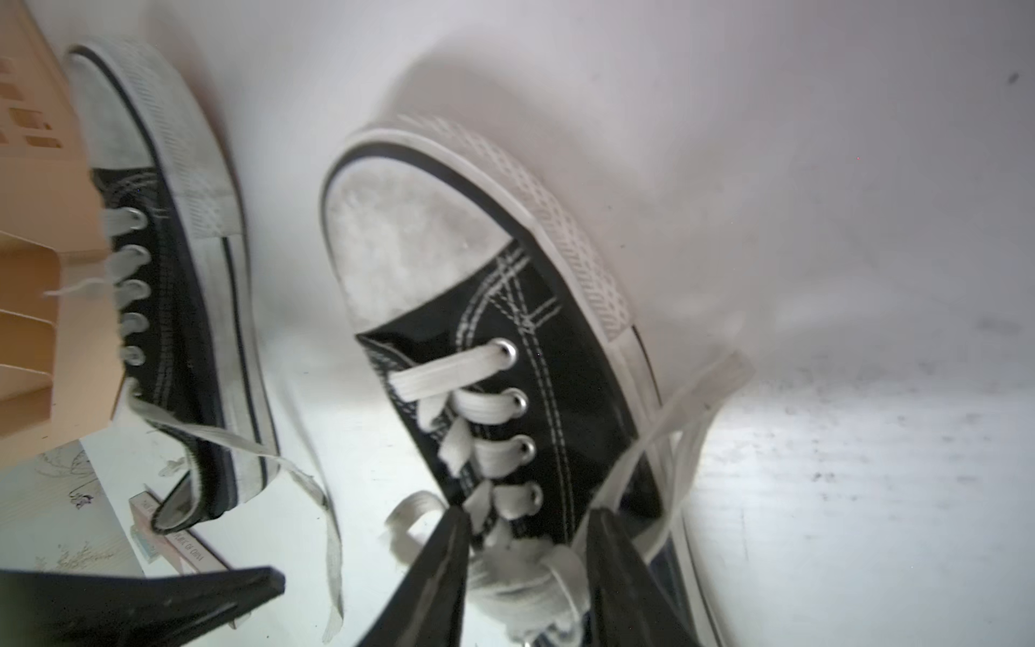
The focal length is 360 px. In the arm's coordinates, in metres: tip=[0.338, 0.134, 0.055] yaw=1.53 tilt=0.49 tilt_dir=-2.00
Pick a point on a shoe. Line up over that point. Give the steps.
Shoe: pixel (178, 261)
Where the gripper would land: (521, 528)
Offset right in the image: about -0.205 m
Offset up in the image: about 0.050 m
Image right, in the arm's axes = (cos(yaw), sin(yaw)) = (cos(1.53), sin(1.53)) = (0.041, 0.999)
Image up, in the arm's axes = (-sin(yaw), cos(yaw)) = (-0.999, 0.041)
Move = offset right * image right + offset up * image up = -0.205 * (0.041, 0.999) + 0.050 * (-0.999, 0.041) = (-0.058, -0.203) m
Goal = tip + move = (0.338, 0.134) + (-0.058, -0.203) = (0.280, -0.069) m
Length of the move = sqrt((-0.058)^2 + (-0.203)^2) = 0.211 m
Already lined up (within 0.02 m)? 0.211 >= 0.02, so no
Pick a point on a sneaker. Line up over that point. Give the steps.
Sneaker: pixel (490, 315)
Where the gripper would land: (521, 528)
Offset right in the image: about -0.017 m
Offset up in the image: about 0.048 m
Image right, in the arm's axes = (cos(yaw), sin(yaw)) = (cos(1.53), sin(1.53)) = (0.041, 0.999)
Image up, in the arm's axes = (-sin(yaw), cos(yaw)) = (-0.999, 0.041)
Move = offset right * image right + offset up * image up = -0.017 * (0.041, 0.999) + 0.048 * (-0.999, 0.041) = (-0.049, -0.015) m
Goal = tip + move = (0.338, 0.134) + (-0.049, -0.015) = (0.289, 0.119) m
Length of the move = sqrt((-0.049)^2 + (-0.015)^2) = 0.051 m
Already lined up (within 0.02 m)? 0.051 >= 0.02, so no
